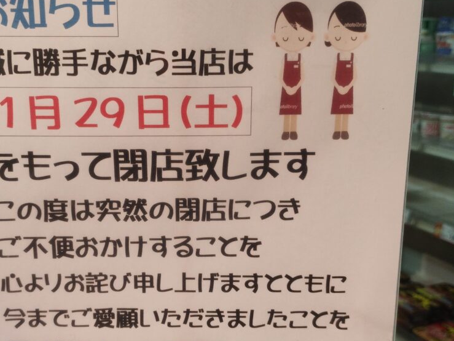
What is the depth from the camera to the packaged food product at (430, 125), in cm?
234.6
